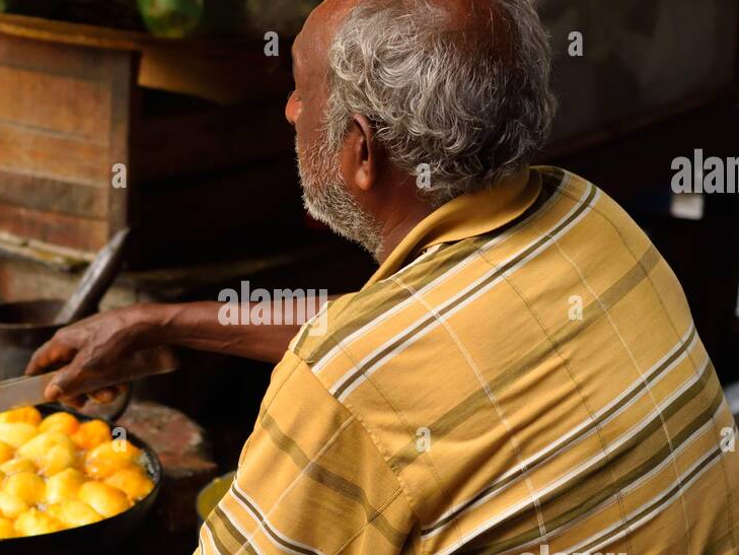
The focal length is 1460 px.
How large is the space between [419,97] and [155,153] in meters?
2.33

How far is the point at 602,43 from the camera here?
5.79m

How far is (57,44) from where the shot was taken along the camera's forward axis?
4.28 m

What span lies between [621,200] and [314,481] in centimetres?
425

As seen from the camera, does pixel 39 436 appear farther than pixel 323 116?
Yes

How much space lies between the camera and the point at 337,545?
6.64 ft

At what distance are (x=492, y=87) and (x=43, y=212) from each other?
2624mm

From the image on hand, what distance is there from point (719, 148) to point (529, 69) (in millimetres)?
4519

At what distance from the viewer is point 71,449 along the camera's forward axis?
3370mm

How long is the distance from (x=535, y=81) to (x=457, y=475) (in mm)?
582

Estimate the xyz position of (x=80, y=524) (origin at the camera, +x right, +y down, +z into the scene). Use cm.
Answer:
(-61, 52, 302)

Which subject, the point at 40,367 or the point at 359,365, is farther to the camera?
the point at 40,367

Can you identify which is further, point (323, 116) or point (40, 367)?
point (40, 367)

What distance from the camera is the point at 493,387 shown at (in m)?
2.02

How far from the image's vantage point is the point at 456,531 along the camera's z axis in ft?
6.65

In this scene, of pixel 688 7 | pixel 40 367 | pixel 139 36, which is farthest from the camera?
pixel 688 7

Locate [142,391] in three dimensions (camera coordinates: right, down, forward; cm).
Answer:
(-67, 33, 425)

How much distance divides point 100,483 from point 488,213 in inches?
54.7

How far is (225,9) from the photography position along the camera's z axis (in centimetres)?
435

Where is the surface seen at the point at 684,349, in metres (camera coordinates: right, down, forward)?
(0.47, 0.11, 2.21)

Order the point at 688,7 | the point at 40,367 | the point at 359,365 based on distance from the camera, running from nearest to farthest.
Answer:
the point at 359,365
the point at 40,367
the point at 688,7

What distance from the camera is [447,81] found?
6.76 feet

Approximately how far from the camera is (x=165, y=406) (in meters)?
4.20
